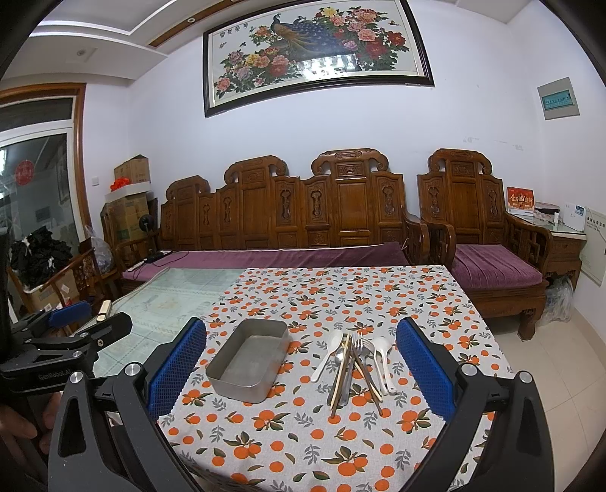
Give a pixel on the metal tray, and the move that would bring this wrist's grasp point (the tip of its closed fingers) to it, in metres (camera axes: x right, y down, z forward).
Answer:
(248, 360), offset (-0.121, 0.200, 0.352)

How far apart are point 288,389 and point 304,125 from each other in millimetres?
1597

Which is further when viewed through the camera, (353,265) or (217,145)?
(217,145)

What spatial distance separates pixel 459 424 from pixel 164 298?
983 mm

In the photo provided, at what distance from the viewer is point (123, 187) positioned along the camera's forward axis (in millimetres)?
1594

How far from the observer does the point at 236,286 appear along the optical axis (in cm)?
86.0

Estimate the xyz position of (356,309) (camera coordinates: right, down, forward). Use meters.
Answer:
(0.155, 0.153, 0.636)

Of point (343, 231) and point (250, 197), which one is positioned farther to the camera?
point (250, 197)

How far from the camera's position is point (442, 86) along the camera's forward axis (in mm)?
1098

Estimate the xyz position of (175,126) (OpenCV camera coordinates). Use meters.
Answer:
(-1.175, -1.210, 1.705)

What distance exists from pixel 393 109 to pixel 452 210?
791 millimetres

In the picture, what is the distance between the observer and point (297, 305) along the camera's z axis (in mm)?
698

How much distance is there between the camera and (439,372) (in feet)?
0.23

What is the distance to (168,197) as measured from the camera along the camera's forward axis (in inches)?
75.05

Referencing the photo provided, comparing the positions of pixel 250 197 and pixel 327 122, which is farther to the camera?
pixel 250 197

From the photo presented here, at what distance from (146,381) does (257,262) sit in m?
1.37

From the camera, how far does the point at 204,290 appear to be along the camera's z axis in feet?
2.84

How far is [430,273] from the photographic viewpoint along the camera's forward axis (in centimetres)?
77.2
